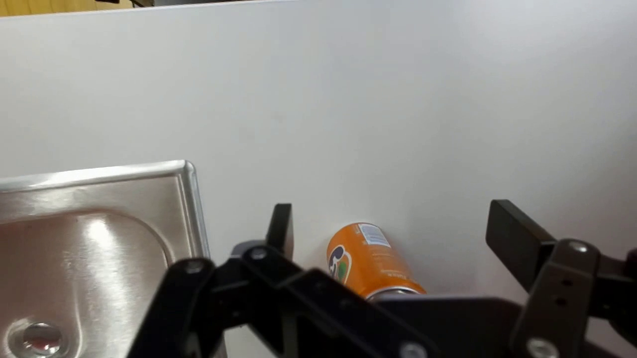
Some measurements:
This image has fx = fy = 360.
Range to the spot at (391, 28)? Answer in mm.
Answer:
274 mm
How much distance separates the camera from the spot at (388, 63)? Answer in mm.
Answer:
280 mm
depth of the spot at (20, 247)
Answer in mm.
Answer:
284 mm
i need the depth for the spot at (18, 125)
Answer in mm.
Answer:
267 mm
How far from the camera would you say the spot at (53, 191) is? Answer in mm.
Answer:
275 mm
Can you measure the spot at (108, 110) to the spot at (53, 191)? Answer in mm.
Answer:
75 mm
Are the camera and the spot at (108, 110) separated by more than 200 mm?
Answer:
yep
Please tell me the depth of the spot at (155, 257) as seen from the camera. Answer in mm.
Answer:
299 mm
